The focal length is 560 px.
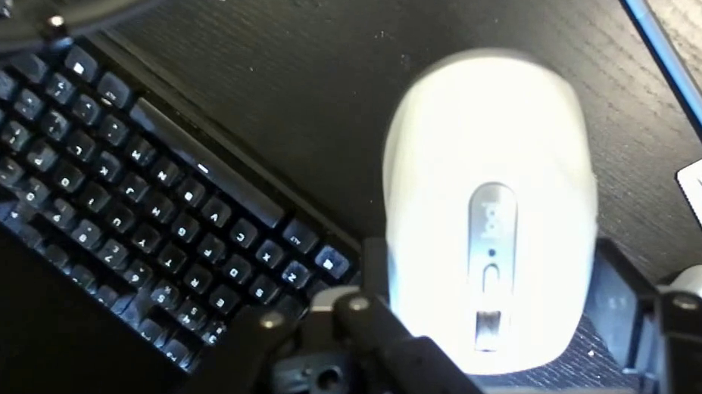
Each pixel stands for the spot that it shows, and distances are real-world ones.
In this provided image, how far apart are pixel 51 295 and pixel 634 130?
1.244 ft

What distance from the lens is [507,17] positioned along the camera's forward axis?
0.32 m

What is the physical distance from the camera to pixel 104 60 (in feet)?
1.08

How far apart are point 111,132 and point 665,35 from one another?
1.034 feet

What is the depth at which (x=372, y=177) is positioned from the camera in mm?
341

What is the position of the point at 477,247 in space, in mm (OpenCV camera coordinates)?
(36, 15, 156)

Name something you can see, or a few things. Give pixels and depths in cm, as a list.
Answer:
- desk (325, 60): 33.6 cm

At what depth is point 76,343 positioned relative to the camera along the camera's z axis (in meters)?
0.38

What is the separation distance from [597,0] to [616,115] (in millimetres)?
65

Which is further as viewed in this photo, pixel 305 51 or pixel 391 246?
pixel 305 51

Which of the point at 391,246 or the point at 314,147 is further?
the point at 314,147

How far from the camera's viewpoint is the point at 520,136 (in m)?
0.15

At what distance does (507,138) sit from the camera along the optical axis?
0.15 metres

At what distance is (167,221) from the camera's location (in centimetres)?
33.4

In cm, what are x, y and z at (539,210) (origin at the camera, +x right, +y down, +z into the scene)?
(5.3, 0.4, 15.2)

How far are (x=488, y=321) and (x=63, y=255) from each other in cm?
27.5

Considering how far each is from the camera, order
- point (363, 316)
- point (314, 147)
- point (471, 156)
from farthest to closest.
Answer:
point (314, 147)
point (471, 156)
point (363, 316)

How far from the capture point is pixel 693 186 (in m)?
0.31
